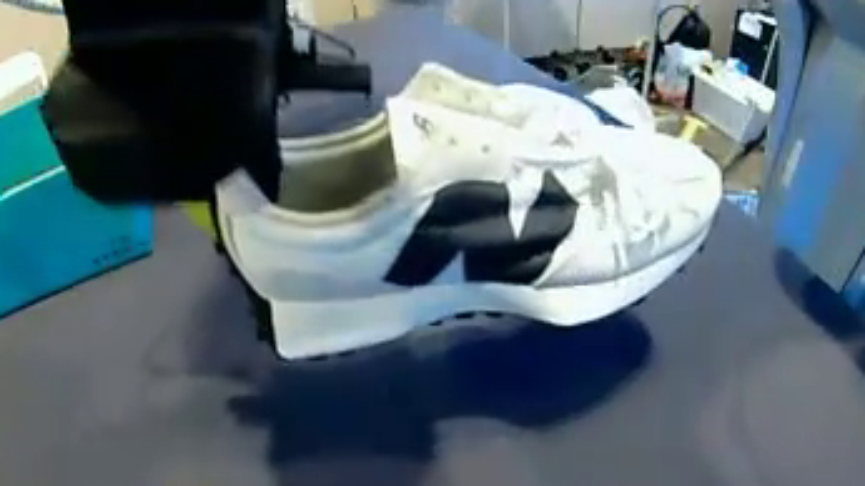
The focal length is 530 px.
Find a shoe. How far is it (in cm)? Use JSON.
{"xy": [495, 199], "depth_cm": 24.1}
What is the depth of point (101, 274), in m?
0.537
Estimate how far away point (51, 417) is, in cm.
40.1
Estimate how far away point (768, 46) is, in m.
1.910
